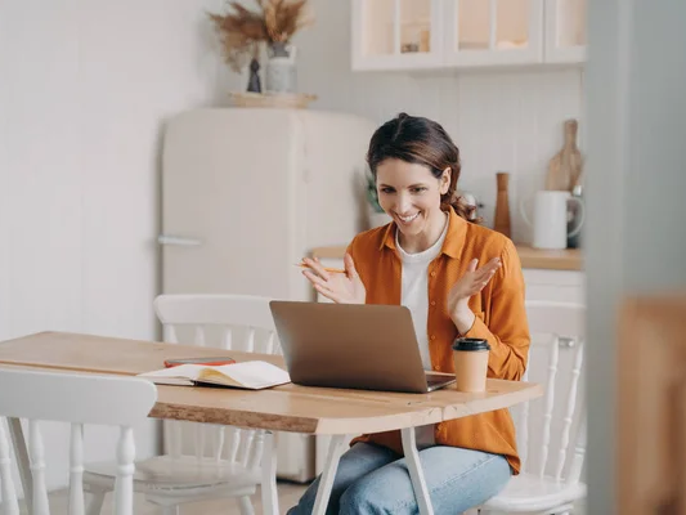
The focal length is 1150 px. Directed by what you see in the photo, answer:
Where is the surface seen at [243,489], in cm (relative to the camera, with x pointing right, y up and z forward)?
(-22, -52, 258)

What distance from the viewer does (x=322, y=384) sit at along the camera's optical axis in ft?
7.09

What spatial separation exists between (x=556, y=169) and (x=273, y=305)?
7.47ft

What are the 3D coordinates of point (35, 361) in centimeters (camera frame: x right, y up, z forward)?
(-65, -22, 245)

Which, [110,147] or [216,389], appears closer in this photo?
[216,389]

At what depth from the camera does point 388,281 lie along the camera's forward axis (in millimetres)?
2503

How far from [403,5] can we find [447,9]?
0.18 metres

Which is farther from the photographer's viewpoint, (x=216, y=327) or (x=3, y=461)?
(x=216, y=327)

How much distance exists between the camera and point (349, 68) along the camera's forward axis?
4637 millimetres

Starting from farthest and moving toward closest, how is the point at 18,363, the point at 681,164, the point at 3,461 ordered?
the point at 18,363
the point at 3,461
the point at 681,164

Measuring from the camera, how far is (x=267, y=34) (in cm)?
442

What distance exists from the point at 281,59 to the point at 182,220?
73cm

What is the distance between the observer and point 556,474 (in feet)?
8.62

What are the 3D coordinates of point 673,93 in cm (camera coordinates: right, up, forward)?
(15, 8, 54)

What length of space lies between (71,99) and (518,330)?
88.6 inches

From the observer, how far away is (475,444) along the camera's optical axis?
2.32 metres

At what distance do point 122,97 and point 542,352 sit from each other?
180 centimetres

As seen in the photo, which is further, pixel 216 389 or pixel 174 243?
pixel 174 243

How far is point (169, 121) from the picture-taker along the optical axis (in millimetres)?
4433

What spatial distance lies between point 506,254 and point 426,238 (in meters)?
0.20

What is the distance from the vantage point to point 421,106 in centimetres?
449

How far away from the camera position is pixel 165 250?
4355 millimetres

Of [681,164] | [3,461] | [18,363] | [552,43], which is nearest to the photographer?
[681,164]
